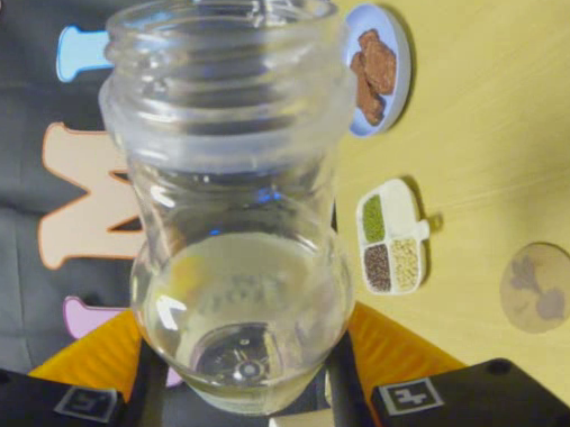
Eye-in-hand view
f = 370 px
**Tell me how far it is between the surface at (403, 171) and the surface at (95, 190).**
Somewhere around 602 mm.

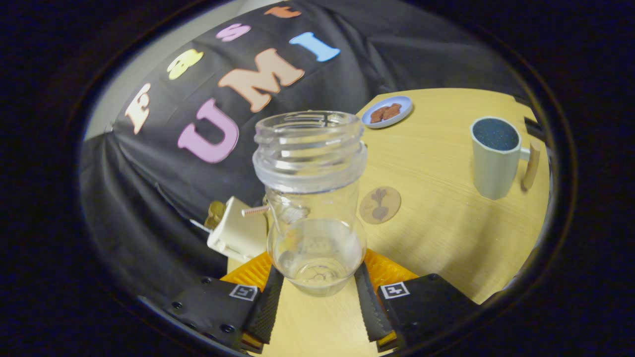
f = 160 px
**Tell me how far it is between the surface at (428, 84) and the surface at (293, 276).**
Somewhere around 1080 mm.

